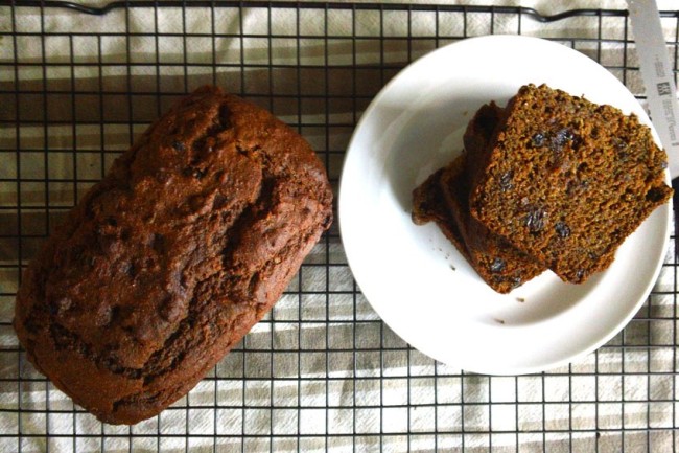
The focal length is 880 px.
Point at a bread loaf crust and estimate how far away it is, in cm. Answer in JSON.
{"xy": [173, 256], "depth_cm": 45.2}
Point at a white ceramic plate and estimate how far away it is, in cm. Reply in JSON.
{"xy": [429, 258], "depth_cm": 55.4}
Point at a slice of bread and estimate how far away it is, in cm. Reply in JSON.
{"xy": [567, 179], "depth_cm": 49.1}
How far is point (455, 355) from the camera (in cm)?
53.9
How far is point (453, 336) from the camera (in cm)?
54.4
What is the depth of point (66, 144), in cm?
56.6
